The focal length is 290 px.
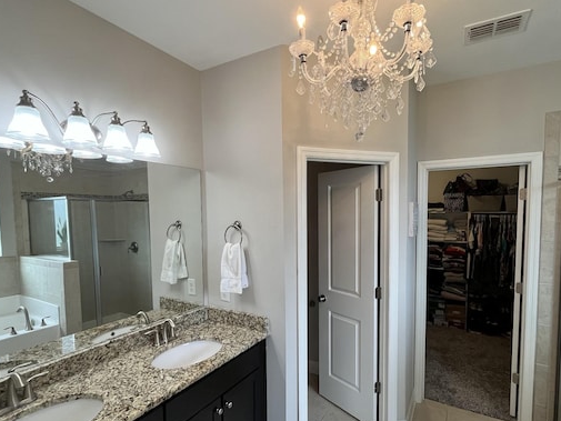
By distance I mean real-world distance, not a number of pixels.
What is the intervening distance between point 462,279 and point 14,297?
460 centimetres

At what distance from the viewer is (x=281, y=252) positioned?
1.87 meters

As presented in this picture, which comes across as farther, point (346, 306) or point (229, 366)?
point (346, 306)

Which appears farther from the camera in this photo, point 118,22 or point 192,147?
point 192,147

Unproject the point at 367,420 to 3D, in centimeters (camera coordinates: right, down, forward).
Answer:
(69, 167, 218)

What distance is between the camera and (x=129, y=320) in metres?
1.85

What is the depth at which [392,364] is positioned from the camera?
2022 mm

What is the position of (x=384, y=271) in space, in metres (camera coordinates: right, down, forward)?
(0.77, 0.45, 2.08)

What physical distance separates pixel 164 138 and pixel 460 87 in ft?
7.43

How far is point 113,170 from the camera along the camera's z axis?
1.82 metres

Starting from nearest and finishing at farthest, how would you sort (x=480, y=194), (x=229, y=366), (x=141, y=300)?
(x=229, y=366) < (x=141, y=300) < (x=480, y=194)

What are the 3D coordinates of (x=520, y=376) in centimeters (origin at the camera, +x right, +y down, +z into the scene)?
(188, 129, 206)

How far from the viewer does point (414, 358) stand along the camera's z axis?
95.0 inches

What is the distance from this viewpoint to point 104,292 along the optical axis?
1746 mm

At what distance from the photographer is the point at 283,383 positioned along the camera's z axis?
6.15 feet

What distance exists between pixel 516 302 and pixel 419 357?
0.90 m

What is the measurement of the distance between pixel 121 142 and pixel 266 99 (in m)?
0.88

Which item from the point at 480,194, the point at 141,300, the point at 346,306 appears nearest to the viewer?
the point at 141,300

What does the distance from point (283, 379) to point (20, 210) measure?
5.54 ft

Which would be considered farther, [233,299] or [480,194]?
[480,194]

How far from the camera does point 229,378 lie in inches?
64.3

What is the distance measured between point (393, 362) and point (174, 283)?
1.68 metres

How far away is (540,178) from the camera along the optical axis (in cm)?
200
